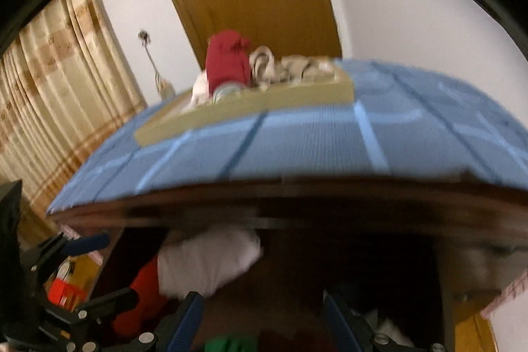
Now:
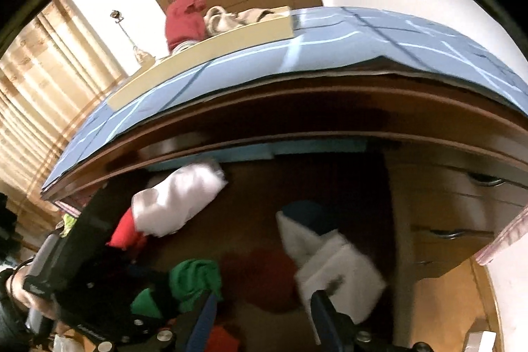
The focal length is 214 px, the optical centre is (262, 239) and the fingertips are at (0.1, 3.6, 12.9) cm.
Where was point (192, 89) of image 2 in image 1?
[253, 158]
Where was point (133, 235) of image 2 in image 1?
[155, 294]
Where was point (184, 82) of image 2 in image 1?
[236, 141]
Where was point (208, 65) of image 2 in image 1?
[262, 124]
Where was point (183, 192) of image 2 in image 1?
[215, 257]
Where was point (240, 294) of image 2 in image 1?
out of view
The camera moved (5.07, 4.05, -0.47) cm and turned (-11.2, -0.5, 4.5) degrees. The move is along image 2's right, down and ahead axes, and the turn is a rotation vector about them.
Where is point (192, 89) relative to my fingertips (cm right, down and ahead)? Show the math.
Match in image 1: (253, 158)
Lens distortion: too large to triangulate
Depth ≈ 14.4 cm
Right of the camera ≈ -6.0 cm
Down from the camera ≈ -13.0 cm
Offset = (right, down, depth) − fingertips = (-6.0, -13.0, 14.4) − (0.1, 3.6, 12.9) = (-6.1, -16.6, 1.5) cm
Between the fingers? no
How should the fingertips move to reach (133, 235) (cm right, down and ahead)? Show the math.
Match in image 1: (155, 294)
Lens distortion: too large to triangulate
Depth ≈ 28.0 cm
Right of the camera ≈ -19.3 cm
Down from the camera ≈ -0.7 cm
Offset = (right, down, depth) − fingertips = (-19.3, -0.7, 28.0) − (0.1, 3.6, 12.9) = (-19.4, -4.3, 15.1) cm
Between the fingers? no
